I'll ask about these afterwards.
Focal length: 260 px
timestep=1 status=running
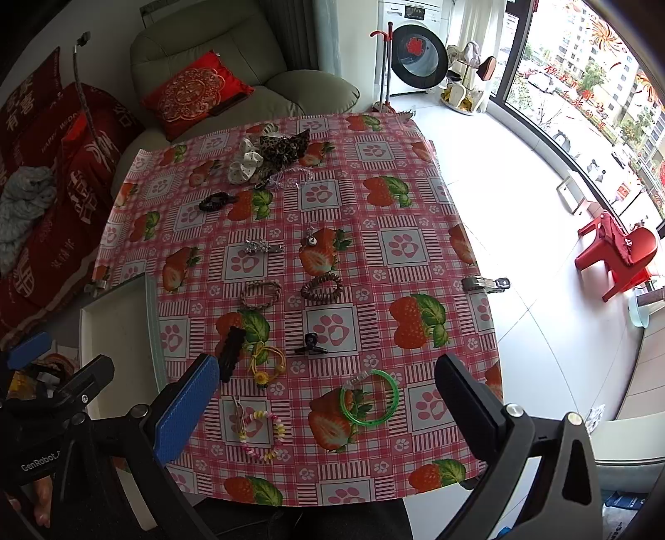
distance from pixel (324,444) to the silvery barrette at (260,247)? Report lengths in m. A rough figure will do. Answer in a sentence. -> They're about 0.30 meters apart.
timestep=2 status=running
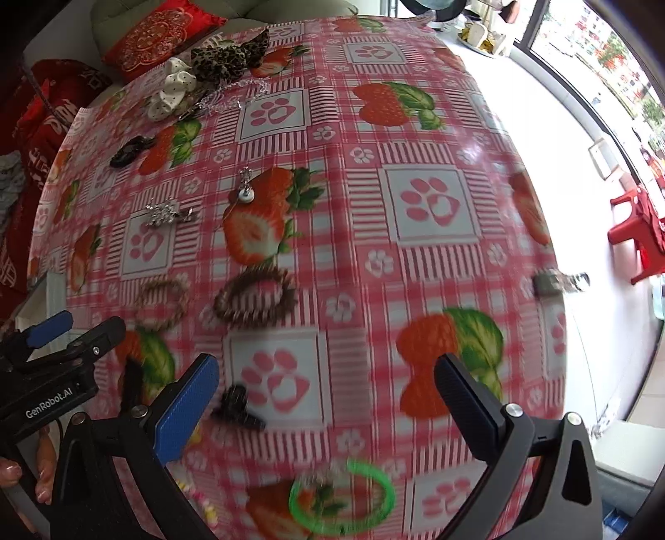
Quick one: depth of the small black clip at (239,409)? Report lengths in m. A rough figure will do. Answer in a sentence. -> The small black clip at (239,409) sits about 0.15 meters away.
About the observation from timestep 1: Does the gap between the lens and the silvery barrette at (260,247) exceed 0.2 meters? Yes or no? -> Yes
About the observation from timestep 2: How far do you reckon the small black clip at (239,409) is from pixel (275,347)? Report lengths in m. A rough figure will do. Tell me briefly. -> 0.05 meters
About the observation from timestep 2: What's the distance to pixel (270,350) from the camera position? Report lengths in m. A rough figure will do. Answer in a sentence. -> The depth is 0.17 meters.
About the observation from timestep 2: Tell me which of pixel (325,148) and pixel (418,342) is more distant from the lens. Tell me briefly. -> Looks like pixel (325,148).
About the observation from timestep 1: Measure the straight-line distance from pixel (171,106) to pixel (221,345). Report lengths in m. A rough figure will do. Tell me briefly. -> About 1.04 meters.
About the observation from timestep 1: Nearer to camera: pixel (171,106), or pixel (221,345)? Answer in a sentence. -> Pixel (221,345) is closest.
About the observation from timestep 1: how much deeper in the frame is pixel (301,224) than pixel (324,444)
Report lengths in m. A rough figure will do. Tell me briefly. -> About 0.13 meters.
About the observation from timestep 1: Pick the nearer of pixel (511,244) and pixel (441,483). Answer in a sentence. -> It looks like pixel (441,483) is nearer.
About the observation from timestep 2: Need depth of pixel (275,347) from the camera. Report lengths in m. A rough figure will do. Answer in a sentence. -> I'd estimate 0.17 meters.
